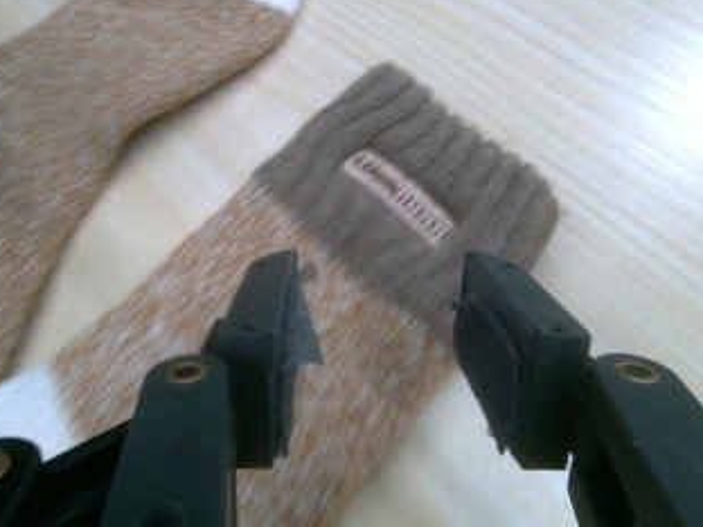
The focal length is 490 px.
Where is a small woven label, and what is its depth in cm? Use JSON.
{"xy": [366, 167], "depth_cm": 15.4}
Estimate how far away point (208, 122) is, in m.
0.205
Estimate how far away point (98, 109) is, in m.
0.208
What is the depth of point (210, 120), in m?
0.205
